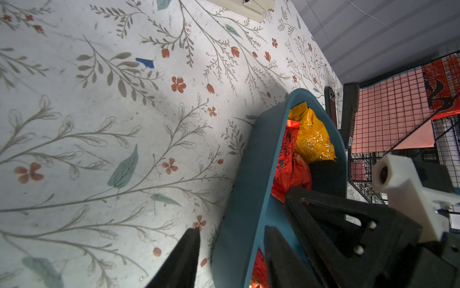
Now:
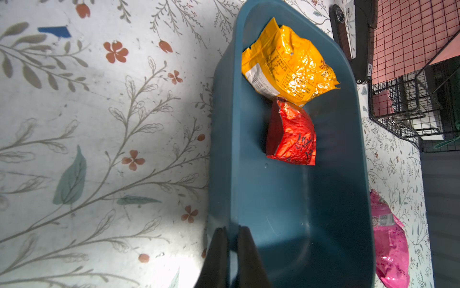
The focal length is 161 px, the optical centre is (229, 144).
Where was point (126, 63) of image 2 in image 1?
[183, 93]
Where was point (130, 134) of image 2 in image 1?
[173, 145]
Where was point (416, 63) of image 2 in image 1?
[384, 145]
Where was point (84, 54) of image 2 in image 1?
[158, 81]
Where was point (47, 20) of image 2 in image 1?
[142, 54]
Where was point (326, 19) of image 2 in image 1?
[322, 95]
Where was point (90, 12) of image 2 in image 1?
[169, 55]
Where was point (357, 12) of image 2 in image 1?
[345, 96]
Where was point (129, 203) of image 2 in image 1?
[158, 200]
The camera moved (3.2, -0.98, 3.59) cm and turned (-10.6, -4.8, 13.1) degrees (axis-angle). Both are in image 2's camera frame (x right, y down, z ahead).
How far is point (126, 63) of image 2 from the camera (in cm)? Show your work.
Match in image 1: (183, 93)
Lens distortion: small, but non-square pixels can throw off triangulation
Depth by eye ≈ 12.5 cm
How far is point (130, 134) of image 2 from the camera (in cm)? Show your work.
Match in image 1: (173, 145)
Lens distortion: small
Without the rotation = (173, 145) rotated by (10.6, 4.8, -13.1) degrees = (186, 127)
Disparity in x = 186 − 130 = 56 px
Pixels from centre = 186 − 229 = -43 px
Depth = (focal length × move right − pixels from centre × move ahead) ÷ disparity = (161 × 3.2 − (-43) × 3.59) ÷ 56 = (515.2 − (-154.37)) ÷ 56 = 669.57 ÷ 56 = 12.0 cm
